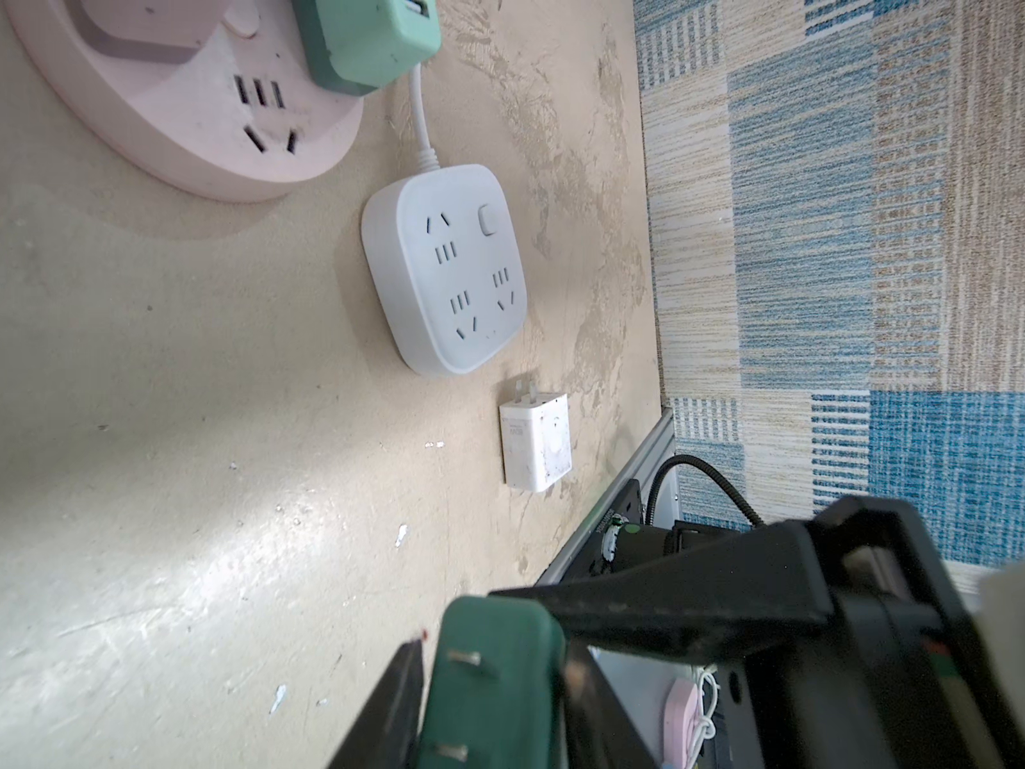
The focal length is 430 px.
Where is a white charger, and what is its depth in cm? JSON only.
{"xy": [537, 440], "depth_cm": 29.2}
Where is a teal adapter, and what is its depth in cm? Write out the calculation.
Pixel: (370, 40)
Edge pixels: (304, 48), (439, 48)
Span in the image = 439 - 304 = 135 px
True span ~ 4.9 cm
Depth = focal length * true span / span in the image = 430 * 4.9 / 135 = 15.6 cm
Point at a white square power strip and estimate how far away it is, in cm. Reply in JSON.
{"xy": [444, 267], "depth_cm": 21.9}
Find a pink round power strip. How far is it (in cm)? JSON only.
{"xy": [184, 120], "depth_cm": 12.8}
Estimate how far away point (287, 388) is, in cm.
18.3
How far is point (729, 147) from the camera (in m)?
0.574
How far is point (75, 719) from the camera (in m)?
0.130
